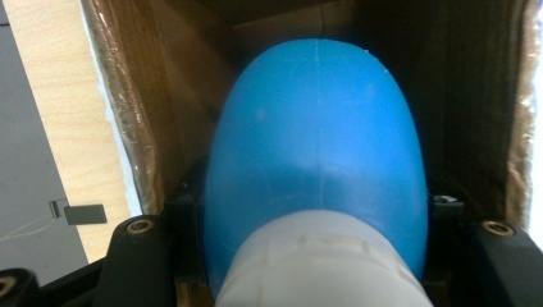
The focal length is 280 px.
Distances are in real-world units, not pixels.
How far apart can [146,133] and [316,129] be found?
1.85 inches

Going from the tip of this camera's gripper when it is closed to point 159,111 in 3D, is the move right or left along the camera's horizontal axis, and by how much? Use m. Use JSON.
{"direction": "left", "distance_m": 0.045}

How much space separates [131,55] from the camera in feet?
0.25

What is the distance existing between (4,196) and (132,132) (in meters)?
1.42

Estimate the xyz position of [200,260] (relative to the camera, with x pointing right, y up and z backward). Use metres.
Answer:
(-0.021, -0.031, -0.080)

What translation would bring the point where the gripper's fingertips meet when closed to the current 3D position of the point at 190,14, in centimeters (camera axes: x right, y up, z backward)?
(-4.5, 6.8, -0.7)

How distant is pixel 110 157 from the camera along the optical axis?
0.899ft

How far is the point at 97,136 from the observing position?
27.0 cm

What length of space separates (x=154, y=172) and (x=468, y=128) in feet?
0.29

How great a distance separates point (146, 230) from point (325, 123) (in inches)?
2.09

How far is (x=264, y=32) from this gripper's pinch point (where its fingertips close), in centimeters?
14.4

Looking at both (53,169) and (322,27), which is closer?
(322,27)

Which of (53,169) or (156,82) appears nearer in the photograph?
(156,82)

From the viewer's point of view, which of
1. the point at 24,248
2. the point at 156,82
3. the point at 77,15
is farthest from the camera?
the point at 24,248

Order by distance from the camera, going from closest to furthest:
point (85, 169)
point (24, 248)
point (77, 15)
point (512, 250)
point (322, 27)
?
point (512, 250) < point (322, 27) < point (77, 15) < point (85, 169) < point (24, 248)

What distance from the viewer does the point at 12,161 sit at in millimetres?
1038

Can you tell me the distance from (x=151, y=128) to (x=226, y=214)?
3.3 cm

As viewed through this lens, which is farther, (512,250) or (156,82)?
(156,82)

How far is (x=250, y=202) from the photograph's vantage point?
0.07 m

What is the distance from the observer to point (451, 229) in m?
0.07

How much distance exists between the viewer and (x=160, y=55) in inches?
3.60

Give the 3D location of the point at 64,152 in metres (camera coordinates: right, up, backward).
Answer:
(-0.211, 0.001, -0.280)

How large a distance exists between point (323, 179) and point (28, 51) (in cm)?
32.5

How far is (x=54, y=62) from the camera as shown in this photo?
25.9cm

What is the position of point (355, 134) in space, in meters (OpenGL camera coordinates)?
(0.021, 0.005, -0.071)

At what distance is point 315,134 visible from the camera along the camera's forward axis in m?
0.07

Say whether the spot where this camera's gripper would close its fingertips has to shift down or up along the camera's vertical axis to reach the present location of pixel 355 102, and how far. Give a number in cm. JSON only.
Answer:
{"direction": "up", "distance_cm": 2.1}
